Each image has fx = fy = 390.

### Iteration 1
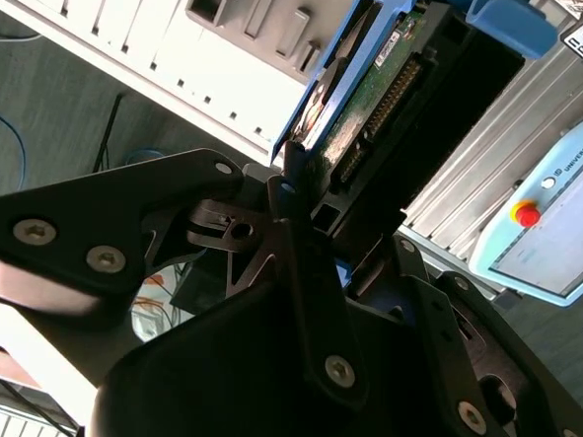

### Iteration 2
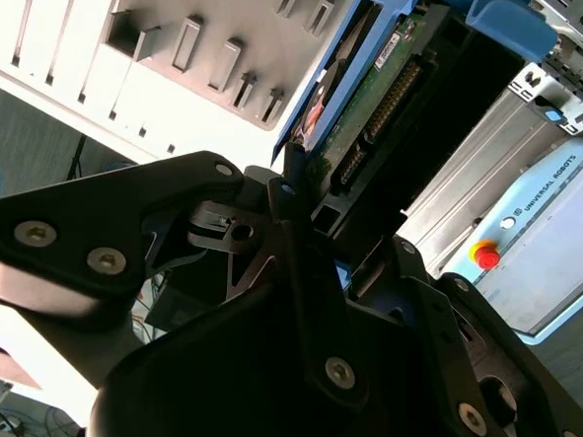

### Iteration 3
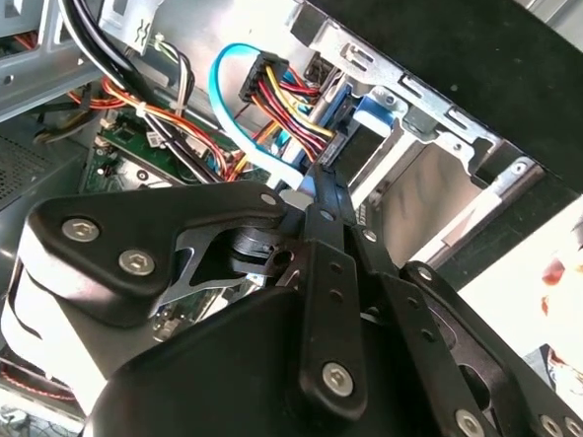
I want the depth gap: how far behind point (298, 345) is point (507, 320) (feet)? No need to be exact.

Roughly 1 ft

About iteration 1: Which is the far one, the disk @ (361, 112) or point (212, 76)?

Point (212, 76)

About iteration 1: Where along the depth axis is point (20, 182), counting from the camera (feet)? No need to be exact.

Roughly 5 ft

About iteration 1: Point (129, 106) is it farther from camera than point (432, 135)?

Yep

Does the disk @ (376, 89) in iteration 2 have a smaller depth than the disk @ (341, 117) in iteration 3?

Yep

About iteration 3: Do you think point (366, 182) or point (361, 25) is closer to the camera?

Point (361, 25)

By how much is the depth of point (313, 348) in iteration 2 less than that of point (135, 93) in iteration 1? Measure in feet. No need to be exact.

4 ft

